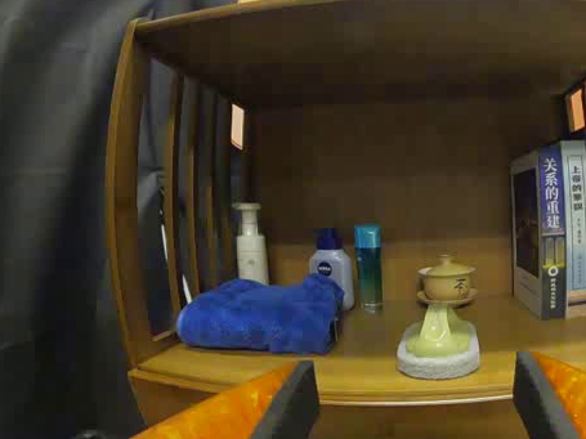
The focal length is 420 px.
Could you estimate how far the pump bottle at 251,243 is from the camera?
64.2 cm
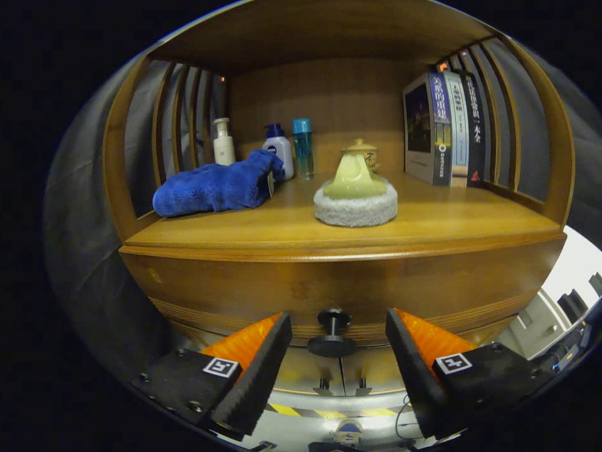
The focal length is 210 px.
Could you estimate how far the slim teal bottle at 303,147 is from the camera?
38.5 cm
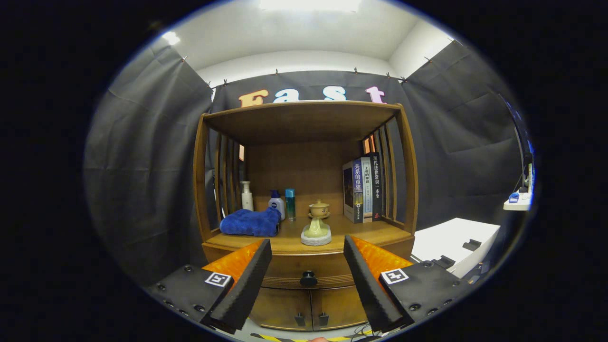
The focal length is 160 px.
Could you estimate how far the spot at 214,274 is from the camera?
6.1 cm
